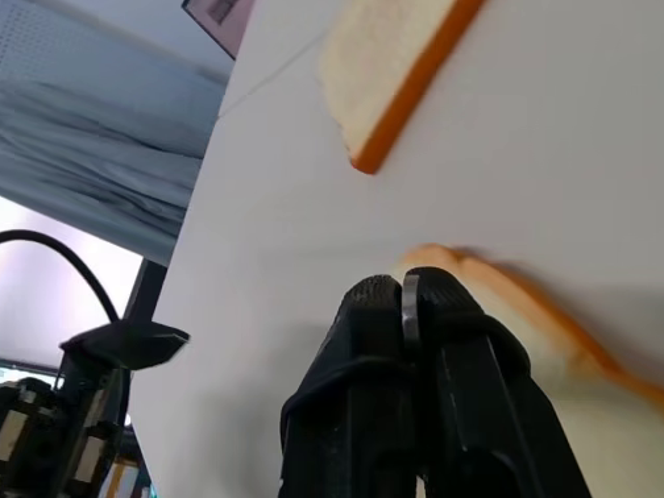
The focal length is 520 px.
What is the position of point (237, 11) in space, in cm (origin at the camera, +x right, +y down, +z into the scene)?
(-19.0, -47.9, 104.2)

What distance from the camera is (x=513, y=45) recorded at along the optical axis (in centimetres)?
19.7

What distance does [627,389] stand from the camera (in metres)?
0.110

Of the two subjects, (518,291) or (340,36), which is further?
(340,36)

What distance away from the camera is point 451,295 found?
0.080 m

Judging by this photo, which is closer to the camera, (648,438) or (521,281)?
(648,438)

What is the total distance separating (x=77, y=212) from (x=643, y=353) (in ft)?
4.634

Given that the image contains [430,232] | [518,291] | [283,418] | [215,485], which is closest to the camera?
[283,418]

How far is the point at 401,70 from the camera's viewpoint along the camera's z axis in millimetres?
243

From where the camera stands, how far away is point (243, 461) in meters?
0.296

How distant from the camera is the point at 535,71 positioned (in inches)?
7.13

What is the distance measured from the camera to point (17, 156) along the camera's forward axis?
1.309m

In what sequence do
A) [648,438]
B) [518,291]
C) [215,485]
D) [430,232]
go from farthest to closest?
[215,485], [430,232], [518,291], [648,438]

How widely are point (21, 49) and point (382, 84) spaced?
138.7 centimetres

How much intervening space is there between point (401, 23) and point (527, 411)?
0.770 feet

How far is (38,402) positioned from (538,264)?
0.704 feet

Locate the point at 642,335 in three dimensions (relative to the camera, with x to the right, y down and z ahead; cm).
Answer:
(7.4, 2.1, 12.1)

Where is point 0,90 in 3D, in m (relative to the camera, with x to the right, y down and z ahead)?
(-0.825, -0.396, 1.297)

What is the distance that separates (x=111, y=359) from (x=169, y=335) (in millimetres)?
36

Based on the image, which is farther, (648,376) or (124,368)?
(124,368)

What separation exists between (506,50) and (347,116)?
0.102 meters

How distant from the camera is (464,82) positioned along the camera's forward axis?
219 millimetres

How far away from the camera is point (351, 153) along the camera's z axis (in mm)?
262
